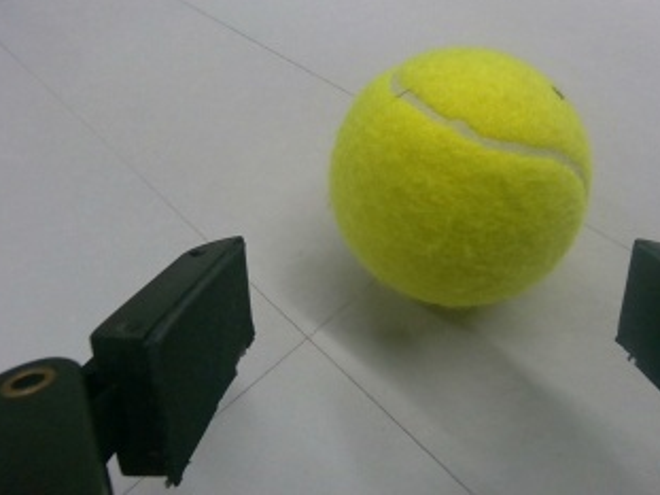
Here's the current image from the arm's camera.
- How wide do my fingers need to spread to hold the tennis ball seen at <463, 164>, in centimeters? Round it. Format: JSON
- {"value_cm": 6}
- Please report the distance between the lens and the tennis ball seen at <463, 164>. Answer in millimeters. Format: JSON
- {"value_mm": 93}
